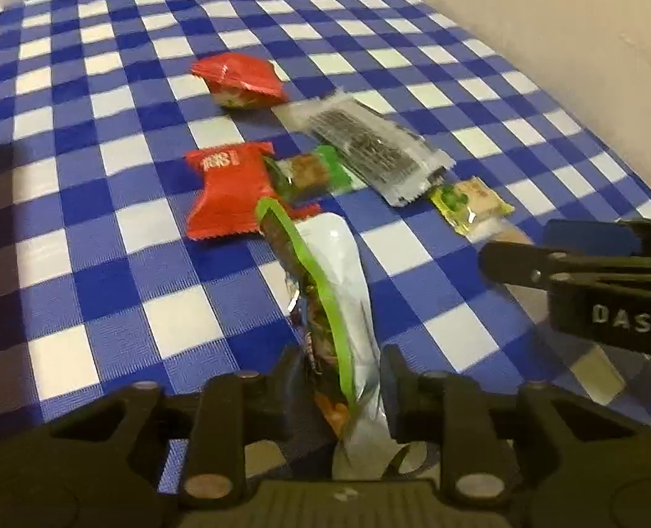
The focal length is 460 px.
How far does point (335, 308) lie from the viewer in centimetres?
14.1

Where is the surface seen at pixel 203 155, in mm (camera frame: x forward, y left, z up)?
(228, 63, 55)

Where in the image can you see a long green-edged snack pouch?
[331, 282]

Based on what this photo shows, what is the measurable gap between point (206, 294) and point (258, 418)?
4.26 inches

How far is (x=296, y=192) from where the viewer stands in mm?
229

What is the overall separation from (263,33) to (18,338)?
0.29 m

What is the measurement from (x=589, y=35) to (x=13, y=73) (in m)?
0.47

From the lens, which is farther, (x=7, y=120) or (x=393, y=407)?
(x=7, y=120)

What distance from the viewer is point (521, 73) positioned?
0.38 m

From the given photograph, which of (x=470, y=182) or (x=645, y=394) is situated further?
(x=470, y=182)

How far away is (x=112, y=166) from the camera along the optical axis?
0.754 feet

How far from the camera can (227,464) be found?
0.07m

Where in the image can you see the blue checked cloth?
(107, 282)

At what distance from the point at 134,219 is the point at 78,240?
3.0 cm

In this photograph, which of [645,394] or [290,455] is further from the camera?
[645,394]

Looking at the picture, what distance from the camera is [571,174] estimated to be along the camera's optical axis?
30.0 cm

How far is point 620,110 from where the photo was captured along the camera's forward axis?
31.6 centimetres

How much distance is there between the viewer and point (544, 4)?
0.34 m

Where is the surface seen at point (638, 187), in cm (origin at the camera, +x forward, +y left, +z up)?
(31.0, -25.3, 5.9)
